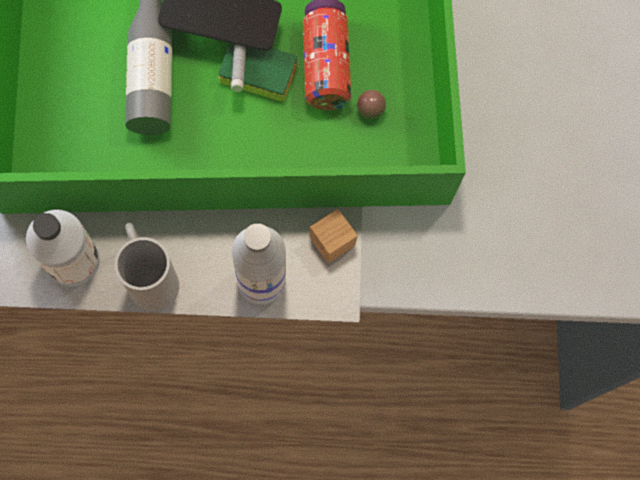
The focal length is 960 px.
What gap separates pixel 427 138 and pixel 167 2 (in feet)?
1.312

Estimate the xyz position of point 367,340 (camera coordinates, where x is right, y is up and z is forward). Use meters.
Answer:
(0.102, -0.216, 2.072)

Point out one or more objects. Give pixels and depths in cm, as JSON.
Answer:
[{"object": "sponge", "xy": [262, 71], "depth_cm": 131.9}, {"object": "jar", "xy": [326, 55], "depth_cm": 129.1}]

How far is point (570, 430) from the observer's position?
2.028 metres

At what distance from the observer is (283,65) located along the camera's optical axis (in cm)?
132.3

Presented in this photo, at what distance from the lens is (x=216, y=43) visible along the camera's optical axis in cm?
136.0

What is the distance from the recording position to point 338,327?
207.8cm

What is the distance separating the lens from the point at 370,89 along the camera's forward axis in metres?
1.346

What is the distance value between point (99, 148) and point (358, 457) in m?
0.976

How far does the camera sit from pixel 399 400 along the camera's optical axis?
6.678 feet

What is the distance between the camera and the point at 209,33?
4.262 feet

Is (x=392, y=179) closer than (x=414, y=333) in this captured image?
Yes

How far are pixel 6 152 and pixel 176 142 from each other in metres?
0.223

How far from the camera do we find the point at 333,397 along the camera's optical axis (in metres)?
2.033

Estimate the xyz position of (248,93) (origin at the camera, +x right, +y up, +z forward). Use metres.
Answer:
(-0.099, 0.204, 1.339)

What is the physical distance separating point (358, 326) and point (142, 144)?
2.929ft

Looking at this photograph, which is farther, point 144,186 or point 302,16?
point 302,16

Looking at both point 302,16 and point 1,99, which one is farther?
point 302,16
